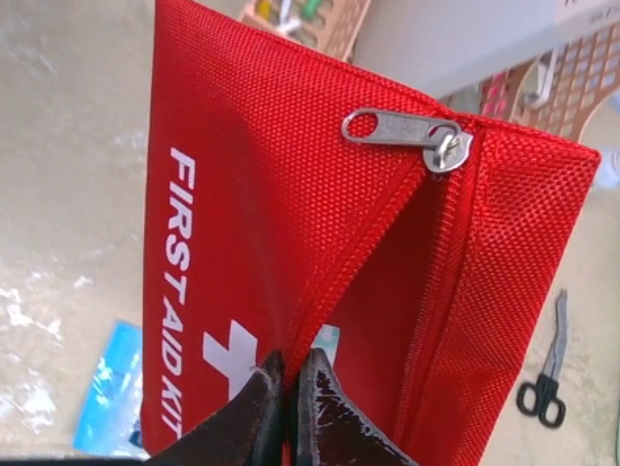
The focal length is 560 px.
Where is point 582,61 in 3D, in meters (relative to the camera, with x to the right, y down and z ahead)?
(0.282, -0.177, 0.580)

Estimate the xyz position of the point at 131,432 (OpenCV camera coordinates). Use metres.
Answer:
(-0.129, 0.144, 0.404)

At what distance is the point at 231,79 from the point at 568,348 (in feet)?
1.838

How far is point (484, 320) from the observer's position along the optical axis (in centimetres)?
12.3

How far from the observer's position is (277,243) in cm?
13.0

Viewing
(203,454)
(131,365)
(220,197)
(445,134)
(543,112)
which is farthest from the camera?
(543,112)

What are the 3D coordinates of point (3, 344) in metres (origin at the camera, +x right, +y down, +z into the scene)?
(-0.214, 0.078, 0.394)

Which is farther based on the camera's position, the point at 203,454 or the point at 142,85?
the point at 142,85

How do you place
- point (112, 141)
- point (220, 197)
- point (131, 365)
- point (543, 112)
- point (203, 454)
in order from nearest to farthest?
point (203, 454) → point (220, 197) → point (131, 365) → point (112, 141) → point (543, 112)

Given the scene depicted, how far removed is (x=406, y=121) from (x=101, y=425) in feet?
1.205

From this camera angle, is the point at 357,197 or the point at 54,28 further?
the point at 54,28

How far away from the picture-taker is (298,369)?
0.125 meters

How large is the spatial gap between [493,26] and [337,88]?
0.317 meters

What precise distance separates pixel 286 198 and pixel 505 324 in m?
0.057

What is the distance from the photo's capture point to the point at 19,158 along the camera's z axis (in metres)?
0.424

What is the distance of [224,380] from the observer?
0.569ft

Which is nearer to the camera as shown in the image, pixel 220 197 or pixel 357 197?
pixel 357 197

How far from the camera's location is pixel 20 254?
1.346 ft

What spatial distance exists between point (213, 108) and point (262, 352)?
0.213ft

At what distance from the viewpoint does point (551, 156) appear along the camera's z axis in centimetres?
10.5

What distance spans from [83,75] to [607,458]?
0.630 m

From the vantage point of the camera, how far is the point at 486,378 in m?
0.133

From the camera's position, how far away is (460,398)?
0.443ft
